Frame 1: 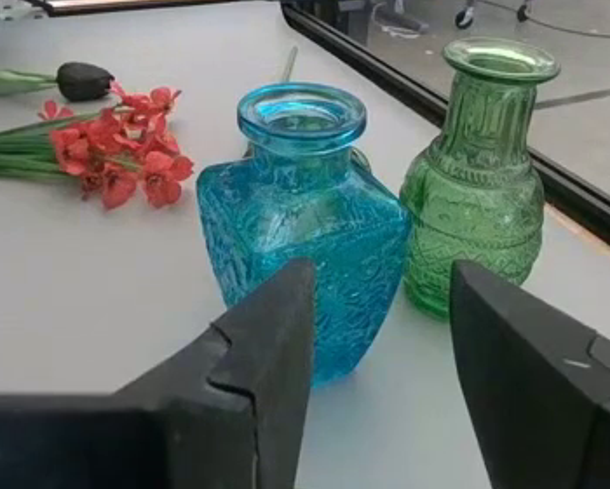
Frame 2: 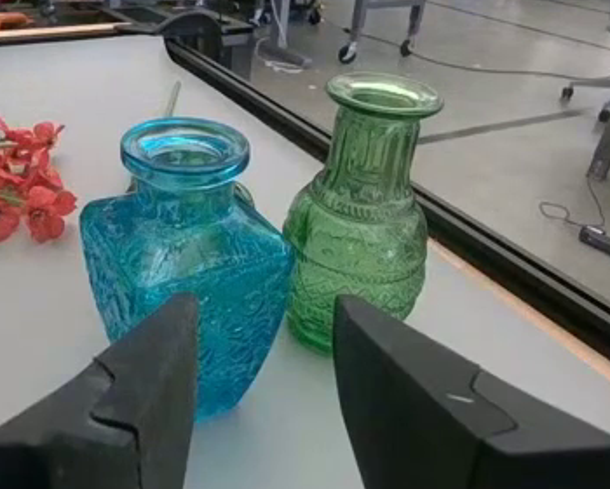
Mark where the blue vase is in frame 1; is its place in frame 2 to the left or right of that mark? left
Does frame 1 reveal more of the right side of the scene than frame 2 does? no
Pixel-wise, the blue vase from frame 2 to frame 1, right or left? right
